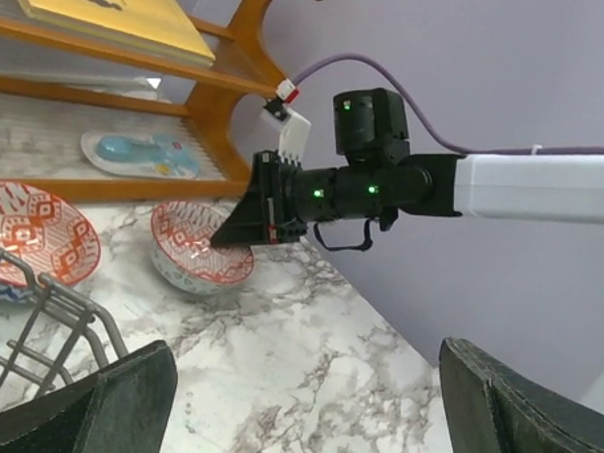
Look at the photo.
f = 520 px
Moving straight along its axis, the tool tip reaches the level of the red-patterned bowl @ (203, 279) after 263 mm.
Lining my fingers up with the red-patterned bowl @ (203, 279) takes a sideways move of 120 mm left.
